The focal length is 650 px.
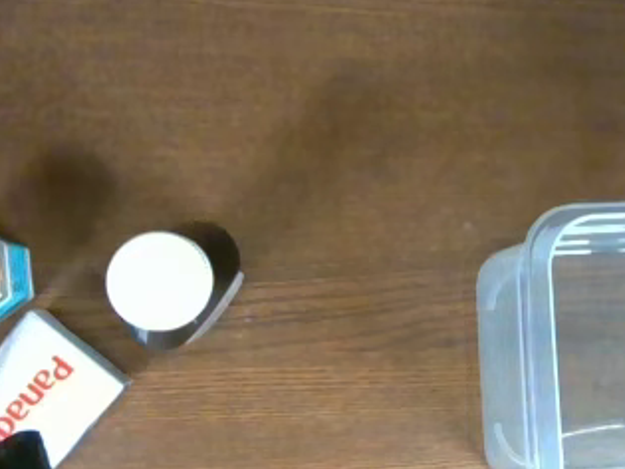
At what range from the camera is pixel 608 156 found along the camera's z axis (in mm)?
329

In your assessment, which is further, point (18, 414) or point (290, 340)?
point (290, 340)

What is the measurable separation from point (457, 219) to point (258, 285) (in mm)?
103

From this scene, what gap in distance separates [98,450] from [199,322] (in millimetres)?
108

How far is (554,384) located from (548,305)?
2.7 centimetres

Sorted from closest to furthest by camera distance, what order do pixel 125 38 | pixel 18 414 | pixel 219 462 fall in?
pixel 18 414, pixel 219 462, pixel 125 38

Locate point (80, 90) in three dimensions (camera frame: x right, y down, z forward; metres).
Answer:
(-0.109, -0.068, 0.316)

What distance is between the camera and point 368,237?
316 millimetres

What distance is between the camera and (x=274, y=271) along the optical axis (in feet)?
1.023

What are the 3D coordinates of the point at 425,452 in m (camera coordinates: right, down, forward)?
(0.055, 0.105, 0.306)

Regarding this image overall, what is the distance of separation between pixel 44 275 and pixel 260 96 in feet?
0.429

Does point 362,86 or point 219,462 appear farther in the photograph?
point 362,86

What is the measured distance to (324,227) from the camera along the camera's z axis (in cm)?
31.6

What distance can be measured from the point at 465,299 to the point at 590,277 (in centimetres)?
6.8

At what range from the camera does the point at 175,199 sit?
313 millimetres

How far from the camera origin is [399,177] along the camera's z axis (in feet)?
1.053

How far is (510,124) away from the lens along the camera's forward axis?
0.328m

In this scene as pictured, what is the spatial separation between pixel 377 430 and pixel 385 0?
0.707ft

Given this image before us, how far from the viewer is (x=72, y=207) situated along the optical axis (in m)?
0.310

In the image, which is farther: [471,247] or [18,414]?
[471,247]

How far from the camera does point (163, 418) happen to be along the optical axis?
301 millimetres

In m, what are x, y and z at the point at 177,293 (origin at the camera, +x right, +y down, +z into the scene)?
(-0.040, 0.018, 0.199)

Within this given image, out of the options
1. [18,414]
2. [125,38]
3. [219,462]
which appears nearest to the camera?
[18,414]
